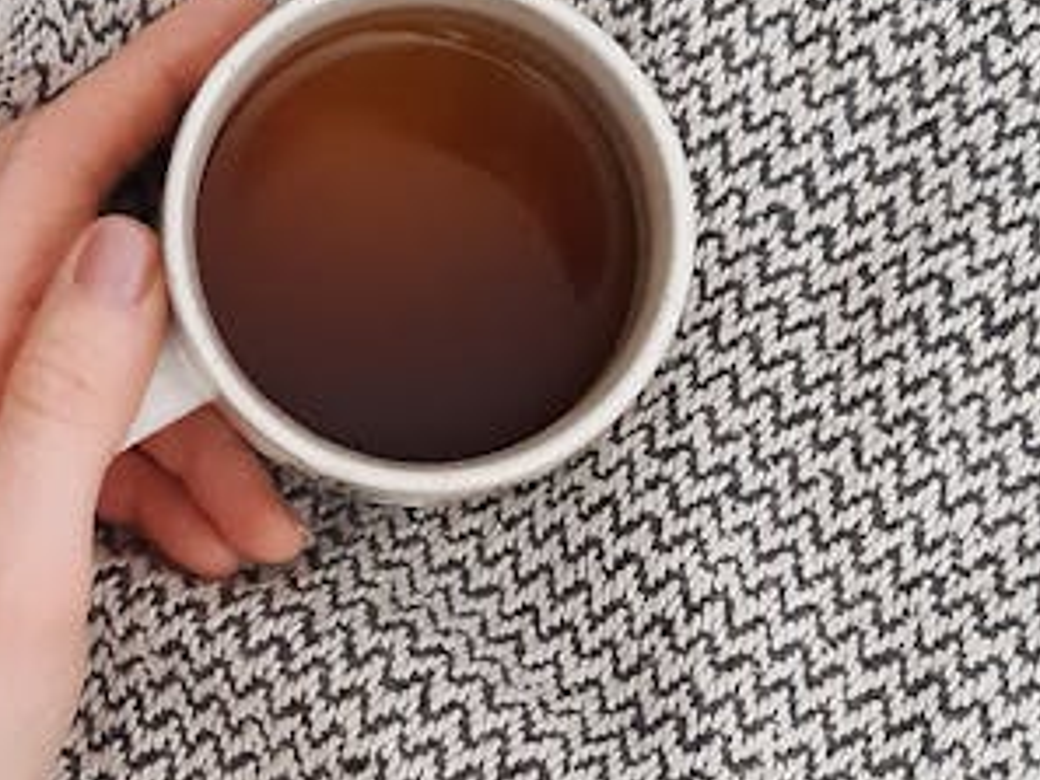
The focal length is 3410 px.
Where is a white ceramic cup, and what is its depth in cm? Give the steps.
Location: (632, 134)
Endpoints: (134, 442), (639, 71)
Size in the image = √((639 - 134)² + (442 - 71)²) = 627 px
Physical size ≈ 10.0 cm
Distance from the camera = focal length × physical size / size in the image = 3410 × 10.0 / 627 = 54.4 cm
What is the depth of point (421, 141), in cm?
57.1
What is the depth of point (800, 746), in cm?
56.8
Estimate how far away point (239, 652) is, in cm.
57.9
